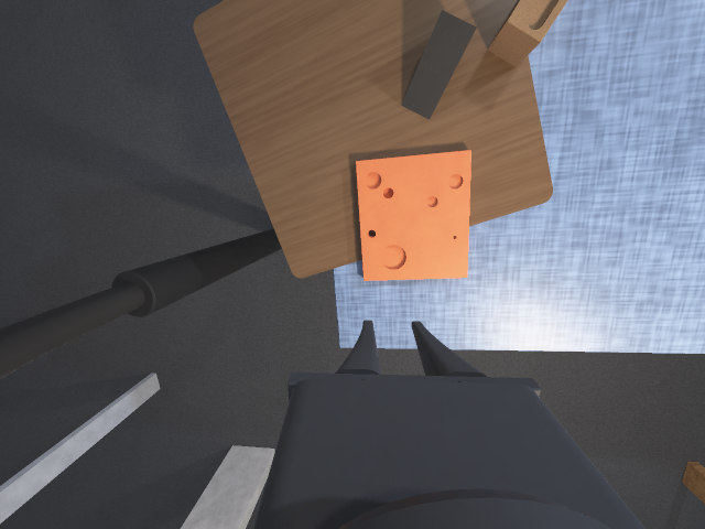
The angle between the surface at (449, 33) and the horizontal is 27 degrees.
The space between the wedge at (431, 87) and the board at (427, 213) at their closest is 5 cm.
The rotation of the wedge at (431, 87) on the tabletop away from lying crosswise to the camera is 64 degrees.
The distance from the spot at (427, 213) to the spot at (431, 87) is 16 cm.
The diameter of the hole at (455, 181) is 2 cm.
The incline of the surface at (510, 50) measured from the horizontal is 90 degrees.
